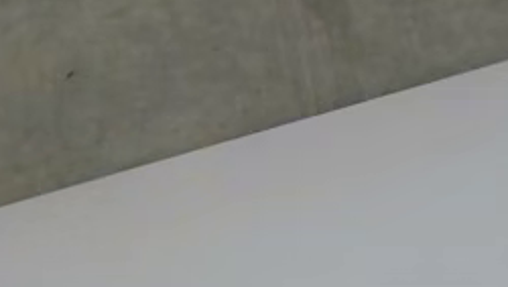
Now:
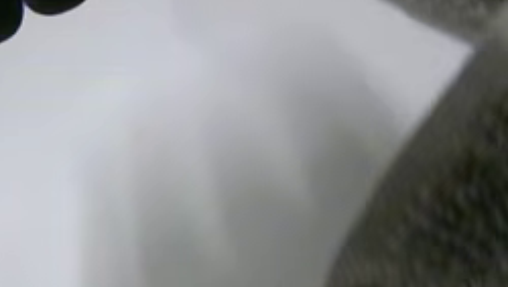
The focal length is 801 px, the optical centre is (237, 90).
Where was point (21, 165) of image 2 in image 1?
out of view
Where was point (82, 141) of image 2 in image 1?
out of view
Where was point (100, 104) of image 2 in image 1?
out of view
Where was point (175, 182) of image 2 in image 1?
out of view
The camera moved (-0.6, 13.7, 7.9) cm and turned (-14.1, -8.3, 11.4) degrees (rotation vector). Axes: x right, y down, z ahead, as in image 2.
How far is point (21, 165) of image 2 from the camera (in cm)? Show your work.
Match in image 1: out of view, so can't triangulate
Estimated depth ≈ 33.0 cm
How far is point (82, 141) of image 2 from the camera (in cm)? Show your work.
Match in image 1: out of view, so can't triangulate
Estimated depth ≈ 32.2 cm
